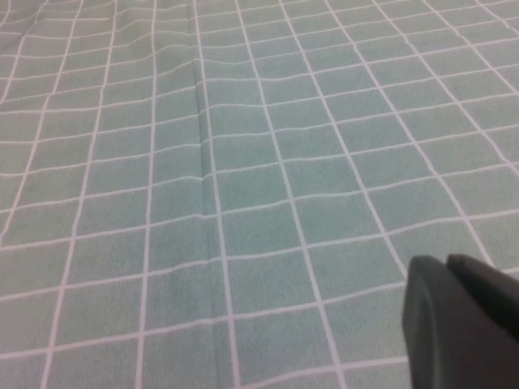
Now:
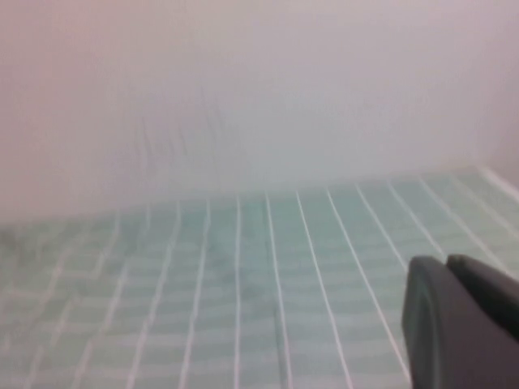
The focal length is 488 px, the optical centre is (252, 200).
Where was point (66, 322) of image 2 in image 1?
out of view
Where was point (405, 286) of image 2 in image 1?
[341, 52]
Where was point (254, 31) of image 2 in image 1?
out of view
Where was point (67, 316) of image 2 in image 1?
out of view
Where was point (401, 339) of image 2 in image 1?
[333, 105]
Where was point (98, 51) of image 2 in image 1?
out of view
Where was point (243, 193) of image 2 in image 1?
out of view
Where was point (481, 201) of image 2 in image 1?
out of view
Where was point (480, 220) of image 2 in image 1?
out of view
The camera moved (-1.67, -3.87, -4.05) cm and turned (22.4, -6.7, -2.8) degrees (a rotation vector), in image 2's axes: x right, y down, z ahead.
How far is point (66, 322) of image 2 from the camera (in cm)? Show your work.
Match in image 1: out of view, so can't triangulate
Depth: about 53.2 cm
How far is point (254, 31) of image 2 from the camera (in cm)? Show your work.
Match in image 1: out of view, so can't triangulate
Depth: about 68.3 cm
